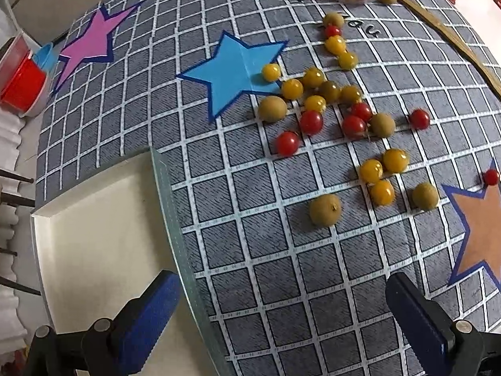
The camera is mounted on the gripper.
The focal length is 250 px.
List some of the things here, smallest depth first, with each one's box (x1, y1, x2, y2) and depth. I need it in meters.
1. brown round fruit: [309, 194, 342, 227]; 0.192 m
2. brown round fruit: [412, 182, 439, 210]; 0.195 m
3. yellow cherry tomato: [359, 159, 383, 184]; 0.205 m
4. red cherry tomato: [483, 168, 500, 186]; 0.205 m
5. brown round fruit: [369, 113, 396, 138]; 0.208 m
6. red cherry tomato: [275, 131, 300, 157]; 0.209 m
7. red cherry tomato: [342, 115, 366, 139]; 0.210 m
8. red cherry tomato: [409, 108, 430, 130]; 0.211 m
9. red cherry tomato: [300, 110, 323, 135]; 0.211 m
10. brown round fruit: [258, 95, 288, 123]; 0.211 m
11. red cherry tomato: [350, 102, 373, 122]; 0.214 m
12. yellow cherry tomato: [304, 95, 326, 113]; 0.216 m
13. yellow cherry tomato: [262, 63, 281, 82]; 0.226 m
14. red cherry tomato: [324, 24, 341, 38]; 0.234 m
15. blue star: [178, 31, 288, 122]; 0.243 m

